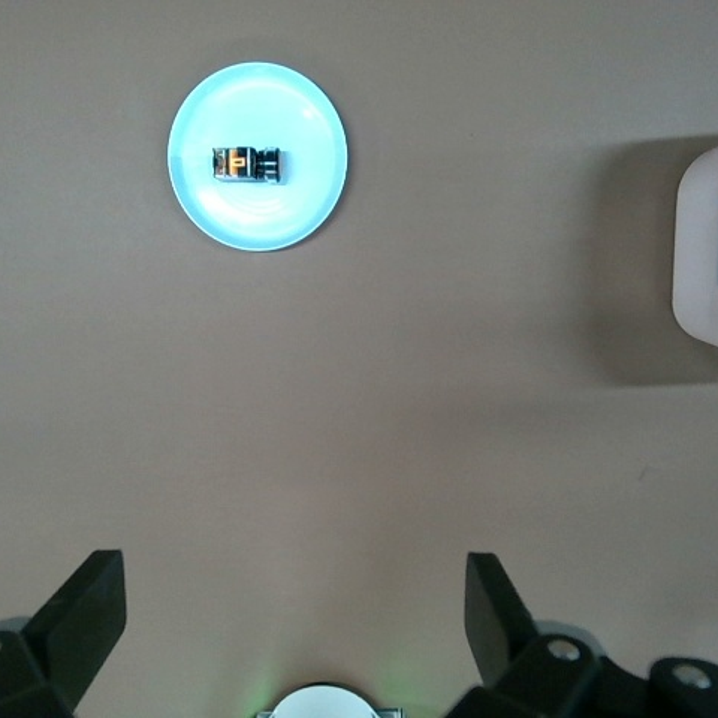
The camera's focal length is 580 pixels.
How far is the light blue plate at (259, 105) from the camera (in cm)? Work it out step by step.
Actual size ≈ 18.5 cm
Opposite edges: (257, 63), (257, 250)
Size in the image = 250 - 63 = 187 px
Depth = focal length · actual size / size in the image = 580 · 18.5 / 187 = 57.4 cm
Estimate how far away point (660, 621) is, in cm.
68.7
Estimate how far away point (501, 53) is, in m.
0.578
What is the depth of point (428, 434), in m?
0.656
